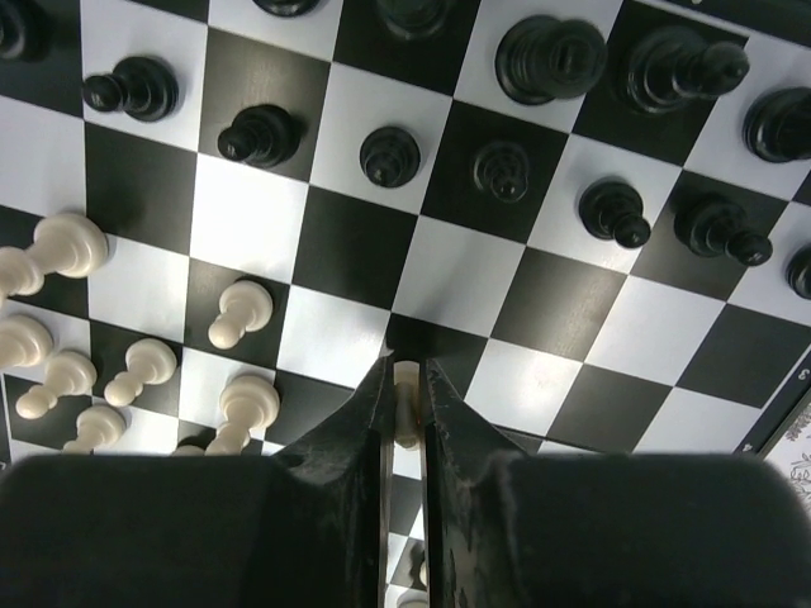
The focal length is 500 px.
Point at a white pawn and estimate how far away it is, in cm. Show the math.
Pixel: (150, 360)
Edge pixels: (105, 389), (171, 349)
Apparent span = sqrt((171 - 105)^2 + (389 - 349)^2) = 77 px
Actual span: about 2.3 cm
Distance = focal length * actual span / apparent span = 500 * 2.3 / 77 = 14.9 cm
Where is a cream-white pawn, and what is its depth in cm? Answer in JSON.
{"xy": [69, 373], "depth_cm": 16.2}
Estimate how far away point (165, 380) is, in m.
0.164
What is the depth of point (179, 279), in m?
0.152
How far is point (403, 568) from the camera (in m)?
0.206
